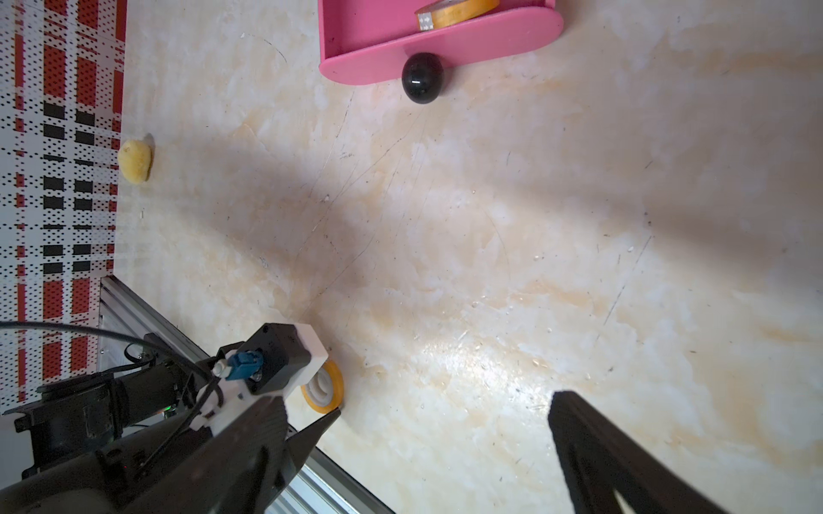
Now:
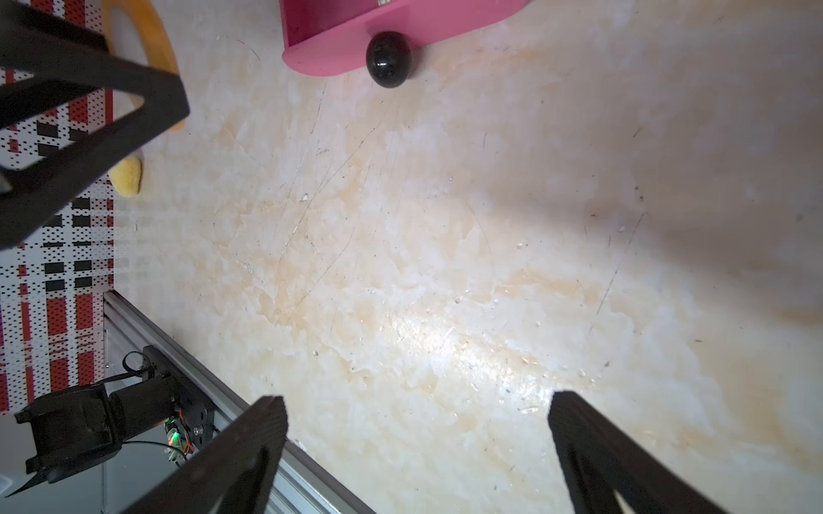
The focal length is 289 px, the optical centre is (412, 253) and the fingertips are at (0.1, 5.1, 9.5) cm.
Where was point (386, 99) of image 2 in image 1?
[414, 112]
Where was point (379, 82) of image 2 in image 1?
[412, 97]
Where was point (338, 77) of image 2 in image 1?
[367, 87]
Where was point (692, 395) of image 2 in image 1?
[685, 400]
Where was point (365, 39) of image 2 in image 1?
[403, 58]
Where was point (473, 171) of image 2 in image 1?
[496, 187]
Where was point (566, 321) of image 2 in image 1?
[576, 329]
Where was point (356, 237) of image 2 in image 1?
[376, 239]
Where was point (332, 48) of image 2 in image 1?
[369, 63]
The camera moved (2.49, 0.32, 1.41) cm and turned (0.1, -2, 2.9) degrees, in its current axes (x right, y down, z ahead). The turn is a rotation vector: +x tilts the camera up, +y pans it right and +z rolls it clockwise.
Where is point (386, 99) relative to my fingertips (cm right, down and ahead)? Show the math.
In image 1: (414, 112)
Lens distortion: small
Corrected for the turn = (414, 112) rotated by (-0.1, 2, -2.9) degrees = (417, 112)
Shift in x = 417 - 386 = 31 px
Pixels from centre = 417 - 412 = 5 px
Depth = (focal length * move right - pixels from centre * move ahead) / shift = (289 * 2.49 - 5 * 1.41) / 31 = (719.61 - 7.05) / 31 = 712.56 / 31 = 23.0 cm
Right of the camera ~ -2.1 cm
Down from the camera ~ -11.5 cm
From the fingertips = (right, down, depth) - fingertips = (-2.1, -11.5, 23.0) - (0.1, 5.1, 9.5) = (-2.2, -16.6, 13.5) cm
Between the fingers? no
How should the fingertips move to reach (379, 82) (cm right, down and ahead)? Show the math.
In image 1: (412, 97)
Lens distortion: small
Corrected for the turn = (412, 97) rotated by (-0.1, 2, -2.9) degrees = (414, 98)
Shift in x = 414 - 379 = 35 px
Pixels from centre = 414 - 412 = 2 px
Depth = (focal length * move right - pixels from centre * move ahead) / shift = (289 * 2.49 - 2 * 1.41) / 35 = (719.61 - 2.82) / 35 = 716.79 / 35 = 20.5 cm
Right of the camera ~ -2.3 cm
Down from the camera ~ -11.4 cm
From the fingertips = (right, down, depth) - fingertips = (-2.3, -11.4, 20.5) - (0.1, 5.1, 9.5) = (-2.4, -16.5, 11.0) cm
Between the fingers? no
